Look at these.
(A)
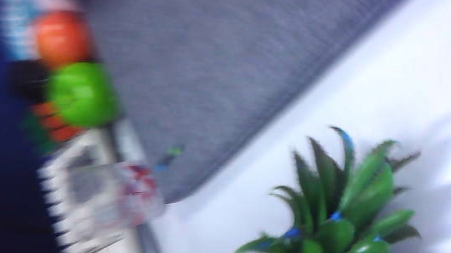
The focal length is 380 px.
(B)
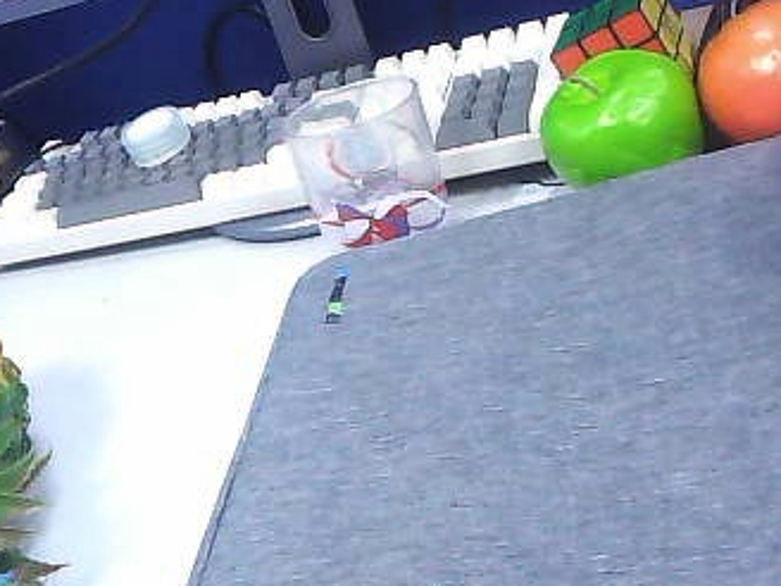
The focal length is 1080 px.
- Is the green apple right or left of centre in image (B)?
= right
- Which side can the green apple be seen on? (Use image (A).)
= left
